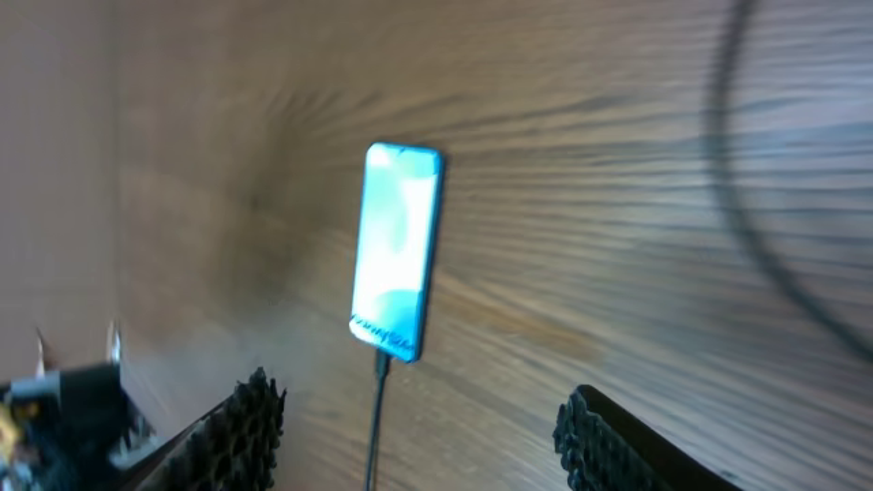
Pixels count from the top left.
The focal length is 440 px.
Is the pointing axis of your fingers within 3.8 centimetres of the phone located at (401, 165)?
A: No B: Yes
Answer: B
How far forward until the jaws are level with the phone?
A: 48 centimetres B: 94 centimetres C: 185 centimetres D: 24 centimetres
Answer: D
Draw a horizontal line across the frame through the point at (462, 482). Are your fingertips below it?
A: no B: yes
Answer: A
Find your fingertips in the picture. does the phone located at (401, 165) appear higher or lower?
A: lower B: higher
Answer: B
